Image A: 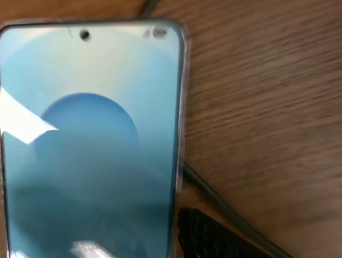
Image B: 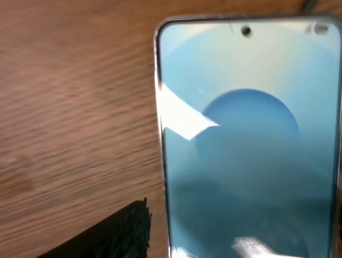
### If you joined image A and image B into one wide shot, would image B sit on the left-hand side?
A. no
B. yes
B.

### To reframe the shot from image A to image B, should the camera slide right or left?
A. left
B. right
A.

